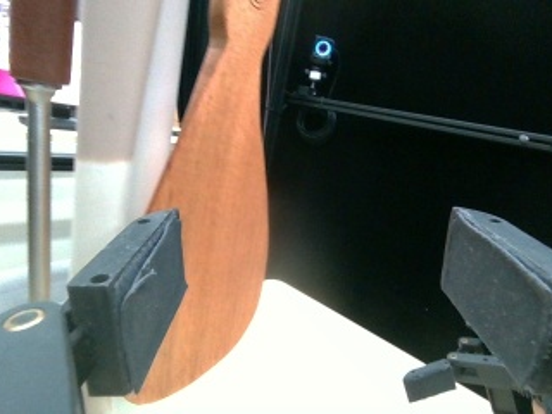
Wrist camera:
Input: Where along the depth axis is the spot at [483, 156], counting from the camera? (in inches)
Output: 41in.
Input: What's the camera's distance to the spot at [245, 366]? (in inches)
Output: About 18in from the camera.
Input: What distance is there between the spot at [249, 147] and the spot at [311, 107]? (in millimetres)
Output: About 1308mm apart.
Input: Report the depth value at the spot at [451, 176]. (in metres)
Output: Depth: 1.11m.
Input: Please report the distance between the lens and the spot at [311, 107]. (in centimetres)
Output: 139cm or so.
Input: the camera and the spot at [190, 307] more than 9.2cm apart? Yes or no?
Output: yes
